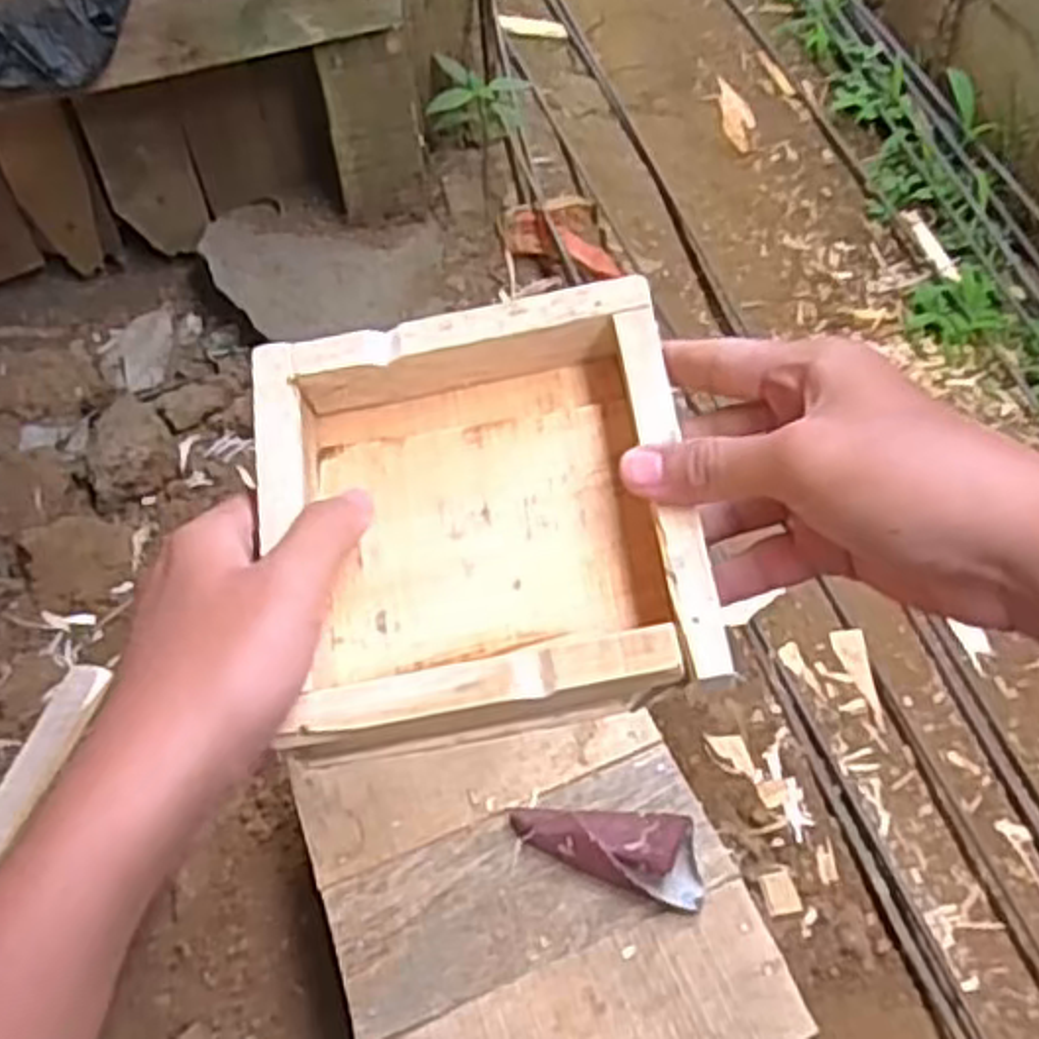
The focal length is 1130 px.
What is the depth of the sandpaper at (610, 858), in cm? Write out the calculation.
Opposite edges: (510, 826), (694, 835)
True span ≈ 11.1 cm
Span in the image = √((694 - 510)² + (835 - 826)²) = 184 px
Depth = focal length · true span / span in the image = 1130 · 11.1 / 184 = 68.2 cm
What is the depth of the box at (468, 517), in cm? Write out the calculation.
Opposite edges: (257, 515), (680, 434)
True span ≈ 15.6 cm
Span in the image = √((680 - 257)² + (515 - 434)²) = 431 px
Depth = focal length · true span / span in the image = 1130 · 15.6 / 431 = 40.9 cm
